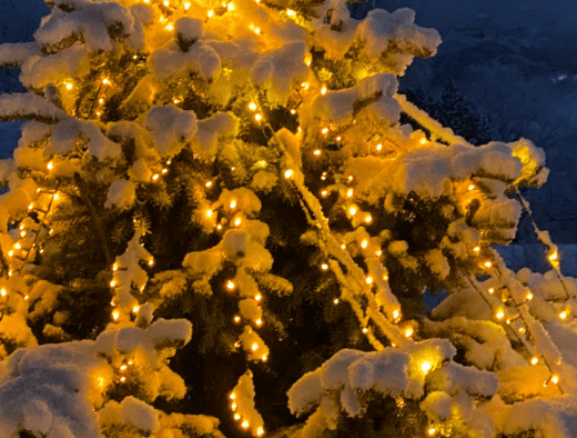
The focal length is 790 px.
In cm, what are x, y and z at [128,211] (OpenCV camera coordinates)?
(-57, -3, 276)

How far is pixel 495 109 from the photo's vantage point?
32141 millimetres

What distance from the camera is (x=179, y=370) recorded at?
9.99 ft

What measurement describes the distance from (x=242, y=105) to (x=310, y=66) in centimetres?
34

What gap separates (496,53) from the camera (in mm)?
47128

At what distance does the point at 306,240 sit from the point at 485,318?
2.52ft

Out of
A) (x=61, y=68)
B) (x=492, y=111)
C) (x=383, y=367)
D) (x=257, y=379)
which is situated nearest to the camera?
(x=383, y=367)

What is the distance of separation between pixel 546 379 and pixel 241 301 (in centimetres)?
104

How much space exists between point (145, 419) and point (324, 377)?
521mm

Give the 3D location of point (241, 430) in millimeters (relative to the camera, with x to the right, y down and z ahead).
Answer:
(-178, 779, 2944)

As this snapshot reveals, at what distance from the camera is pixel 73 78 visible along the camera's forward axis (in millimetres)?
2599

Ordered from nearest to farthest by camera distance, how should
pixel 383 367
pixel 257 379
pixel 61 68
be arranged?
pixel 383 367 < pixel 61 68 < pixel 257 379

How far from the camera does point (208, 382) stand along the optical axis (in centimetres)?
289

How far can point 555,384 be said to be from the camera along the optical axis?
2.71 m

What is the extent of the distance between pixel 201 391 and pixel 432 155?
127 cm

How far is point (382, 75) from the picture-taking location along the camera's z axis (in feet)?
8.46

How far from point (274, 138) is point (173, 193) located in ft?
1.33

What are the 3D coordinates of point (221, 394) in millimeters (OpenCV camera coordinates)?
(-247, 632, 2879)

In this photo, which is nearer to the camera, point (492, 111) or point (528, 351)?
point (528, 351)

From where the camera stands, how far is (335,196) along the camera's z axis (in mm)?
2868

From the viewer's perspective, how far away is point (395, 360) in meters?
2.00

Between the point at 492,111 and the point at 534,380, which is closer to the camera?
the point at 534,380
